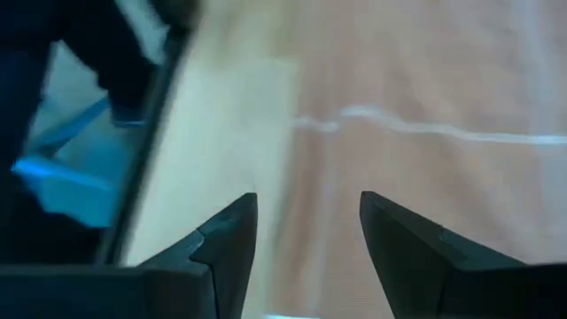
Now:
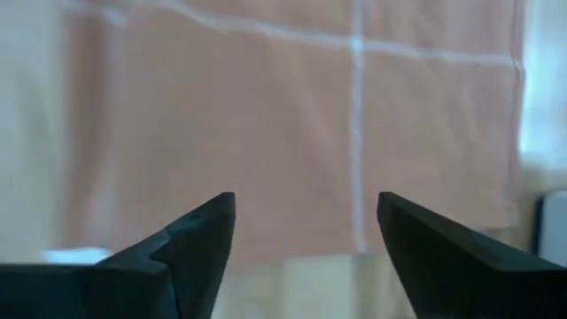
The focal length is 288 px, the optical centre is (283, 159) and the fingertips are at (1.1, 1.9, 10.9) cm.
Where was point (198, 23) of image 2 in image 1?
[389, 128]
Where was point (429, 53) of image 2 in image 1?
out of view
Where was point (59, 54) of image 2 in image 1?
[286, 155]
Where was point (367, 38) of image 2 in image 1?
[549, 134]
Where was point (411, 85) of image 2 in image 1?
out of view
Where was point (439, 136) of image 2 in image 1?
out of view
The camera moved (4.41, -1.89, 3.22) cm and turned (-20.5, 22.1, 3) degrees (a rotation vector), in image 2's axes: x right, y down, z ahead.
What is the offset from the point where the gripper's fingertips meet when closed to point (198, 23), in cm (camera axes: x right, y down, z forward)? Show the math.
Same point in image 1: (389, 128)
Lens distortion: small
With the camera's turn undone = (389, 128) rotated by (20.5, -22.1, -3) degrees = (273, 16)
Shift in x = 273 - 198 = 75 px
Pixels from centre = 273 - 283 = -10 px
Depth = (focal length * move right - pixels from centre * move ahead) / shift = (288 * 4.41 - (-10) * 3.22) / 75 = (1270.08 - (-32.2)) / 75 = 1302.28 / 75 = 17.4 cm
Right of the camera = (x - centre x) * depth / focal length = (198 - 283) * 17.4 / 288 = -5.1 cm
Down from the camera = (y - centre y) * depth / focal length = (23 - 159) * 17.4 / 288 = -8.2 cm
From the fingertips = (right, down, depth) - fingertips = (-5.1, -8.2, 17.4) - (1.1, 1.9, 10.9) = (-6.2, -10.1, 6.5) cm
Is that point where the fingertips would close? no
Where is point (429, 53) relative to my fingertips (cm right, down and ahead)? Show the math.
Same point in image 1: out of view, so can't triangulate
Depth by eye ~ 22.6 cm
Right of the camera ~ 11.6 cm
Down from the camera ~ -8.4 cm
From the fingertips = (right, down, depth) - fingertips = (11.6, -8.4, 22.6) - (1.1, 1.9, 10.9) = (10.5, -10.3, 11.7) cm
Is that point where the fingertips would close? no
